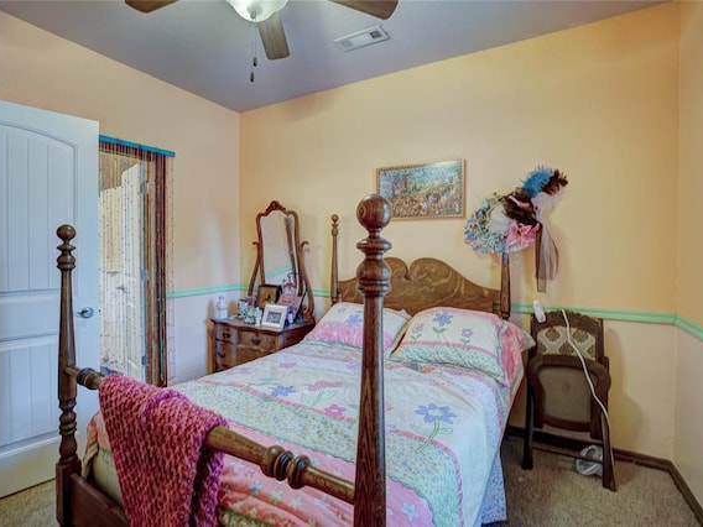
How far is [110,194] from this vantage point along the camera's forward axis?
8.90ft

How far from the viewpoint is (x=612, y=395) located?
2.35 m

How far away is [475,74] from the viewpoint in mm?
2677

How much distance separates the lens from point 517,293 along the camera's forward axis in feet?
8.37

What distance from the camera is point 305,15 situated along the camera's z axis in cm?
220

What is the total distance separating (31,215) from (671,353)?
3717mm

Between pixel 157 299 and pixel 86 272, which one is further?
pixel 157 299

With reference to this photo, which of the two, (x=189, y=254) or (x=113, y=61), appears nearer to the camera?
(x=113, y=61)

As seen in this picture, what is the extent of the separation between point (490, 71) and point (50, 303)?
316 cm

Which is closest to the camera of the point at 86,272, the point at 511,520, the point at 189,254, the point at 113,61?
the point at 511,520

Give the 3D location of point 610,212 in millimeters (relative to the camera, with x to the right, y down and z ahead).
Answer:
(1570, -311, 2313)

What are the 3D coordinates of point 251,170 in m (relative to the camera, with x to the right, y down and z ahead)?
(-1.00, -0.94, 3.75)

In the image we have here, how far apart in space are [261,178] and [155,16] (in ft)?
5.32

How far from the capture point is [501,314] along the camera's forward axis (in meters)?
2.48

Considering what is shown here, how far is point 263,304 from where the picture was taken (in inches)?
133

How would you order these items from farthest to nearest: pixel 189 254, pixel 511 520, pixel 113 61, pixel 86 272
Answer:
pixel 189 254
pixel 113 61
pixel 86 272
pixel 511 520

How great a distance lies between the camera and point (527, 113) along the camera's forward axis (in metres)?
2.52

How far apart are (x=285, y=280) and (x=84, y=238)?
1.58 m

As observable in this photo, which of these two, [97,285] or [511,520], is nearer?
[511,520]

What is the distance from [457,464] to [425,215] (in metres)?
1.94

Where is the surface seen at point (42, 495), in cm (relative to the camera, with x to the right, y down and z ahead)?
(-165, 124, 197)

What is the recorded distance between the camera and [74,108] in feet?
8.32

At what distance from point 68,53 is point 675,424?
441 cm
